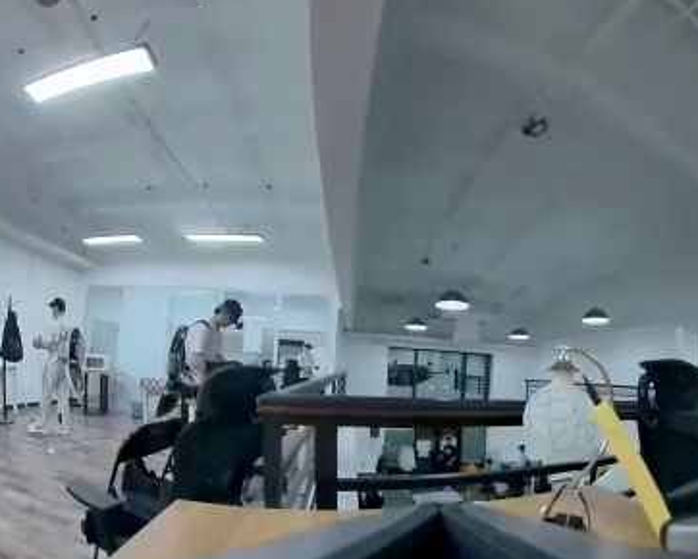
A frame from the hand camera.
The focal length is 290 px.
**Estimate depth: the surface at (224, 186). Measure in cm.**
~455.7 centimetres.

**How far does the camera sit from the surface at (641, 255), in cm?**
~337.1 centimetres.

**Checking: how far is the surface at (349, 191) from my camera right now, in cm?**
~192.3 centimetres.

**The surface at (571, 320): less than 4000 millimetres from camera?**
No.

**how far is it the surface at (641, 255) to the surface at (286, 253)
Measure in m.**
~6.229 metres.

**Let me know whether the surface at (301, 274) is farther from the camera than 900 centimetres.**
No.

